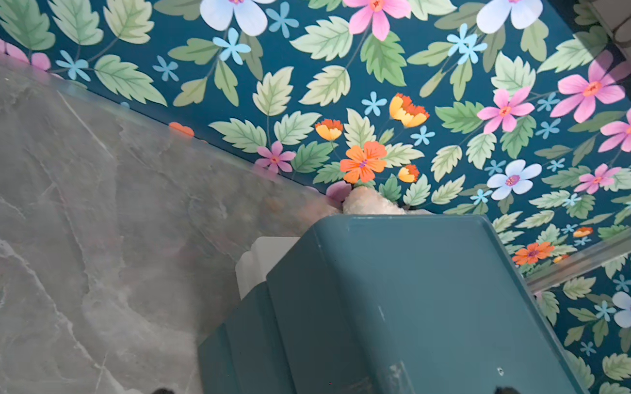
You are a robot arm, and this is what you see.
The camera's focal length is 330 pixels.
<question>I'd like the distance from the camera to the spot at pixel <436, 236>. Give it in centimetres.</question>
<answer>Approximately 20.5cm.</answer>
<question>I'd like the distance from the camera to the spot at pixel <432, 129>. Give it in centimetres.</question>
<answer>Approximately 47.6cm.</answer>
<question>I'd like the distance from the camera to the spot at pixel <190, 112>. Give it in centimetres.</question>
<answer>Approximately 45.4cm.</answer>
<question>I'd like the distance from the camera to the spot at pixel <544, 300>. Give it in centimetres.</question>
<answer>Approximately 76.0cm.</answer>
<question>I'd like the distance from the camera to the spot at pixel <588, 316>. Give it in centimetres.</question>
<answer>Approximately 67.0cm.</answer>
